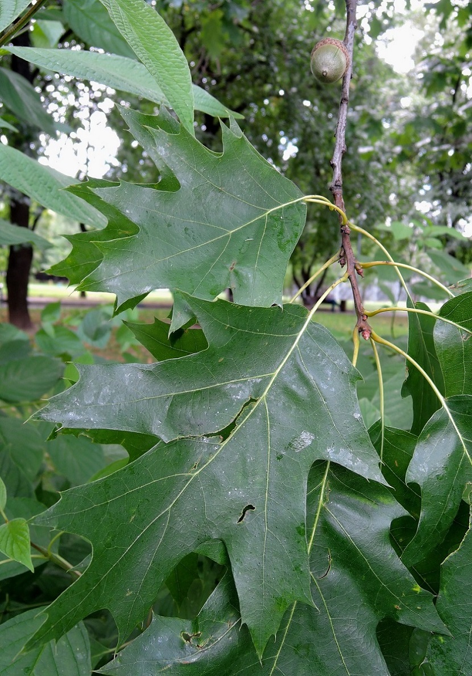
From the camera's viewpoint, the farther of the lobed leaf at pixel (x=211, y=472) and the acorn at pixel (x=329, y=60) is the acorn.
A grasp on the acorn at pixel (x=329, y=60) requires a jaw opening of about 0.018 metres.
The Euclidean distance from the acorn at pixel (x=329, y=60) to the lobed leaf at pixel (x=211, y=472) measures 0.201 metres.
